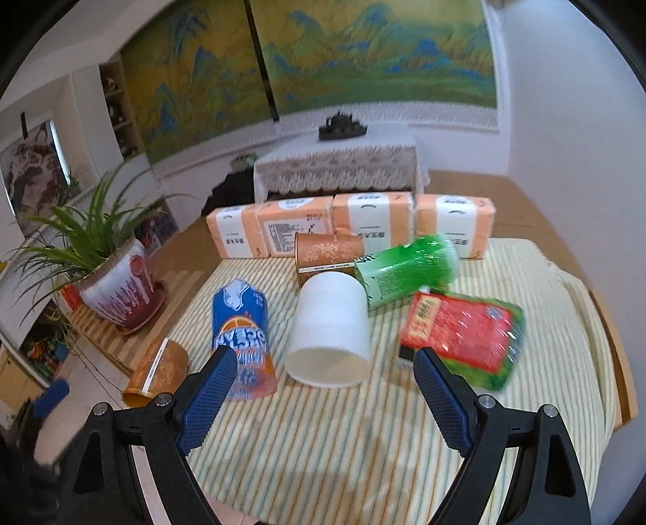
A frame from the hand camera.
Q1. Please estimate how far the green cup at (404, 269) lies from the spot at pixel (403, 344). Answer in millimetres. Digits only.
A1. 100

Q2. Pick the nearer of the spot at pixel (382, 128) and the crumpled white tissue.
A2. Not in the image

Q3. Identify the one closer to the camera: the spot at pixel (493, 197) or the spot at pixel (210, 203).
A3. spot at pixel (493, 197)

